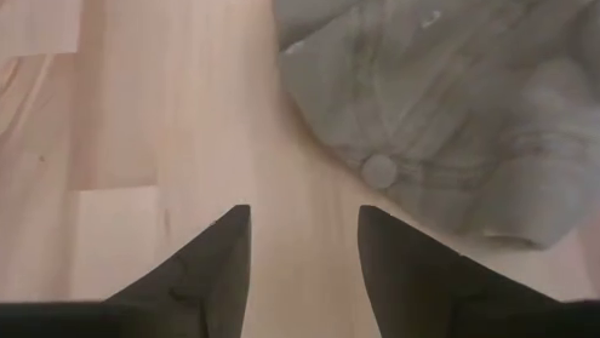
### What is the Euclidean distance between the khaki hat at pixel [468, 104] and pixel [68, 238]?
about 206mm

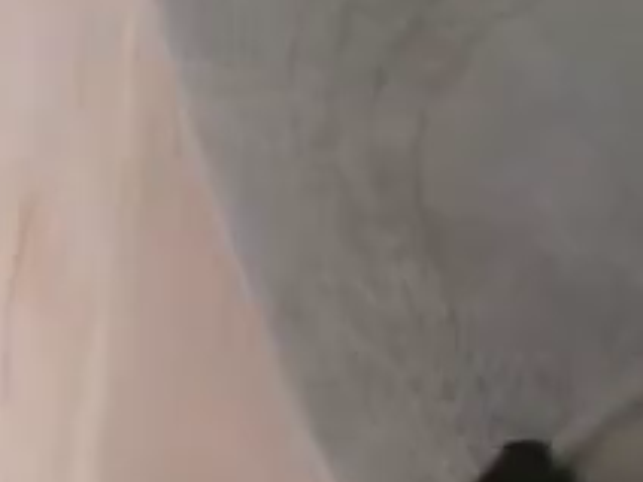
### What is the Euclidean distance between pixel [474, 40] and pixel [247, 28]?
about 28mm

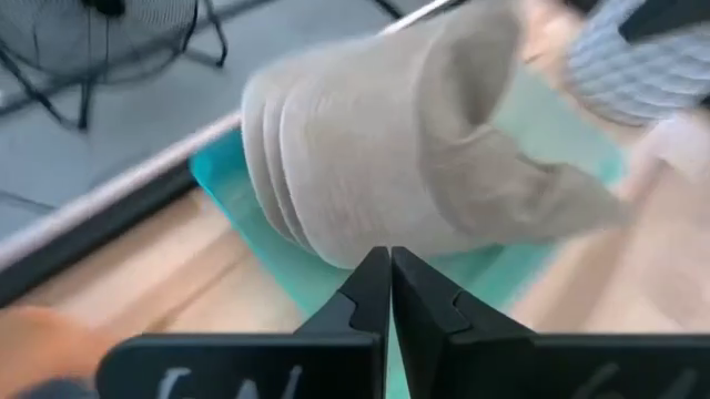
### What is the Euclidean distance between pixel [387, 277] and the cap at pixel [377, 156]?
about 101mm

